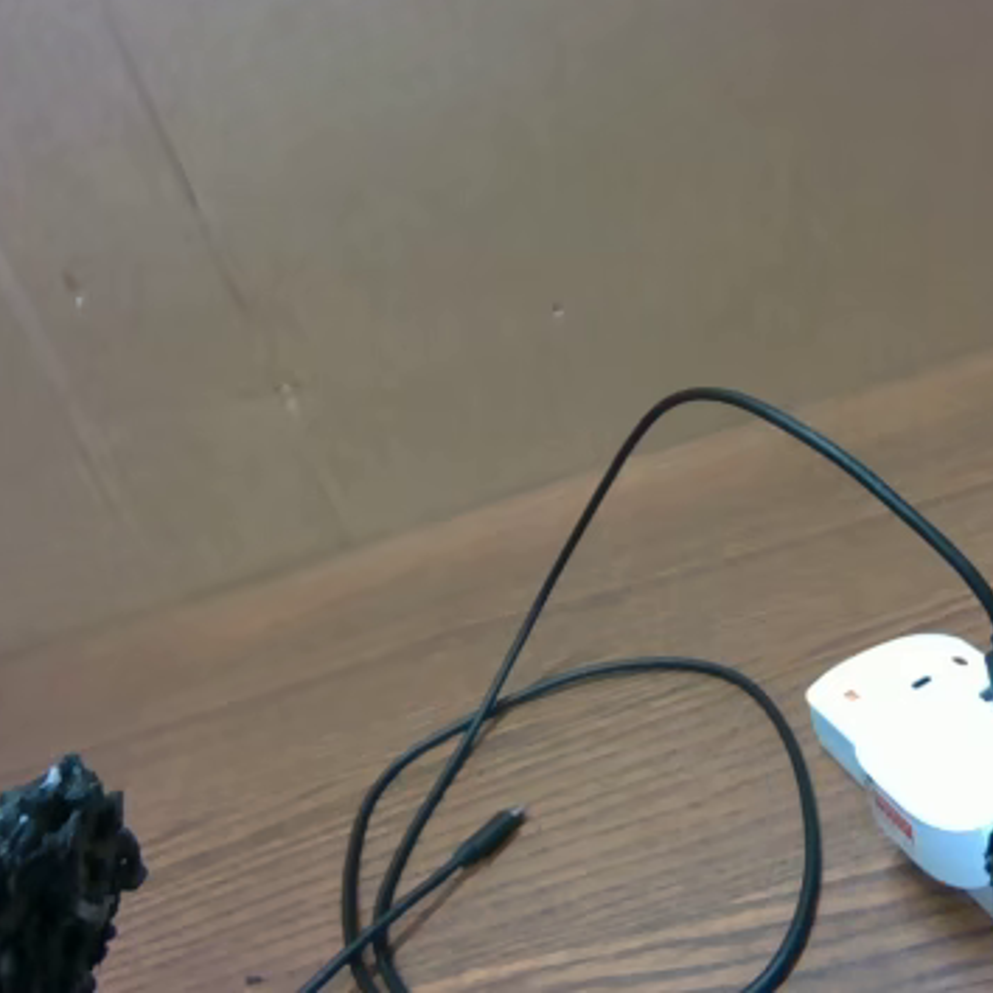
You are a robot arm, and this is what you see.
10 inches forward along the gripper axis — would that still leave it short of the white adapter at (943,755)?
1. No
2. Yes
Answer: 1.
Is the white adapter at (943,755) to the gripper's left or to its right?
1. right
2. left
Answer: 1.
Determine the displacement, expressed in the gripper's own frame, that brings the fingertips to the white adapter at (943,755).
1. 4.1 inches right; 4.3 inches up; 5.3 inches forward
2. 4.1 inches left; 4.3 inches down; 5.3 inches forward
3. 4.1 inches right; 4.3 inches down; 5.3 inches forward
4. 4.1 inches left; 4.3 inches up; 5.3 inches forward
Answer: 3.
